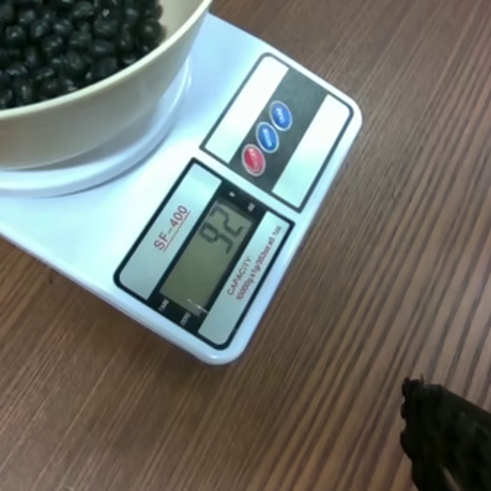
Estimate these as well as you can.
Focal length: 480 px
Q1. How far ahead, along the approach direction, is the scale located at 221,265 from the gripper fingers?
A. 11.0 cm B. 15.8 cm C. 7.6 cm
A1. A

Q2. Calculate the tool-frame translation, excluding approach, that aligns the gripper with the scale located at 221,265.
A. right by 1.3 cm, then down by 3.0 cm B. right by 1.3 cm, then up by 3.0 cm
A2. A

